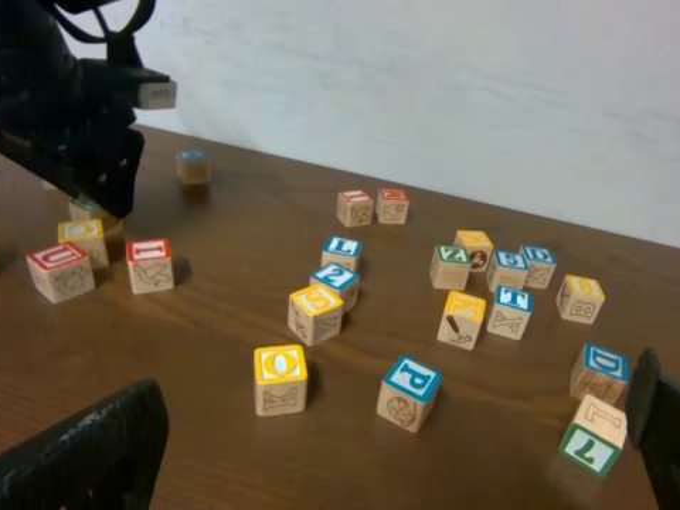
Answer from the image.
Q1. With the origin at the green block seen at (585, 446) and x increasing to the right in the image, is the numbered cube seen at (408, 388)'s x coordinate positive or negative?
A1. negative

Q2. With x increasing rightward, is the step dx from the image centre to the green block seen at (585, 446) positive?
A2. yes

